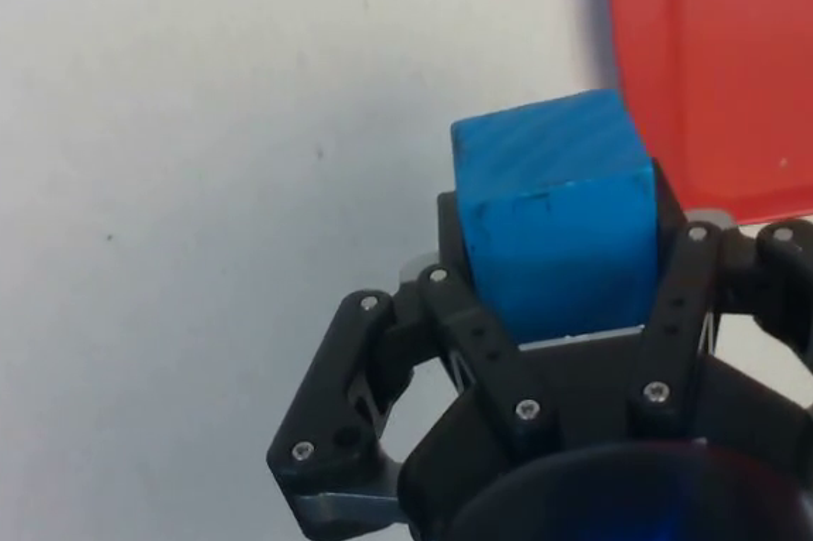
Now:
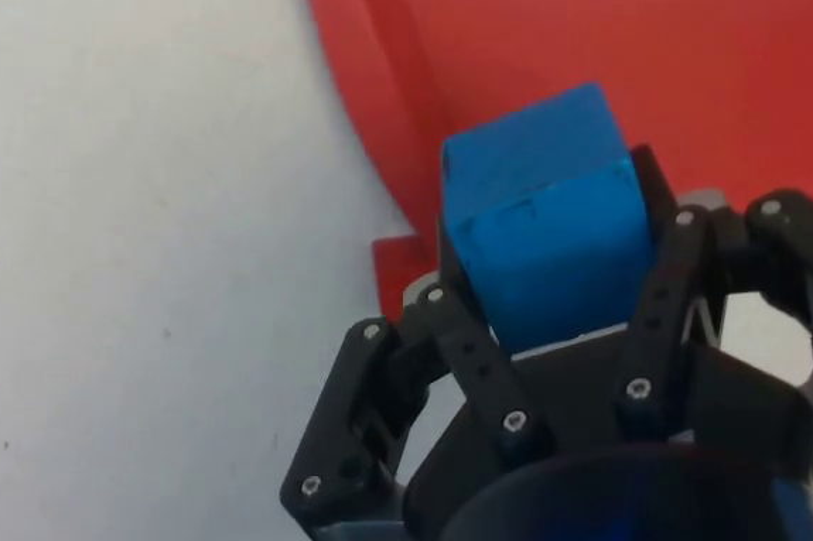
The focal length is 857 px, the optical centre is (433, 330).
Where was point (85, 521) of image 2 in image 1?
[149, 362]
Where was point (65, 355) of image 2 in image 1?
[194, 173]
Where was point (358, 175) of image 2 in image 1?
[556, 47]
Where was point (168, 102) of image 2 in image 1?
out of view
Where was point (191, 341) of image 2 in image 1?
[328, 188]
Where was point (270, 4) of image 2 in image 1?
out of view
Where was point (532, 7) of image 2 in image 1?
out of view
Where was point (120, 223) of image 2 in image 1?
[303, 42]
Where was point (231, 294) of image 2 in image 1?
[385, 146]
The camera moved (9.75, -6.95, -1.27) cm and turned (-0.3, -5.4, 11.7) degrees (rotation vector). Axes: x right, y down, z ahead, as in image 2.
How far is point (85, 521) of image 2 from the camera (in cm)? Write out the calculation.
In image 1: (149, 362)
Lens distortion: small
Without the rotation = (149, 362) rotated by (0.3, 5.4, -11.7) degrees = (247, 404)
Shift in x = 247 - 85 = 162 px
Pixels from centre = 247 - 433 = -186 px
Depth = (focal length * move right - pixels from centre * move ahead) / shift = (857 * 9.75 - (-186) * (-1.27)) / 162 = (8355.75 - 236.22) / 162 = 8119.53 / 162 = 50.1 cm
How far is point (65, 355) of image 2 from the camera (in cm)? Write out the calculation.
In image 1: (194, 173)
Lens distortion: small
Without the rotation = (194, 173) rotated by (0.3, 5.4, -11.7) degrees = (252, 215)
Shift in x = 252 - 65 = 187 px
Pixels from centre = 252 - 433 = -181 px
Depth = (focal length * move right - pixels from centre * move ahead) / shift = (857 * 9.75 - (-181) * (-1.27)) / 187 = (8355.75 - 229.87) / 187 = 8125.88 / 187 = 43.5 cm
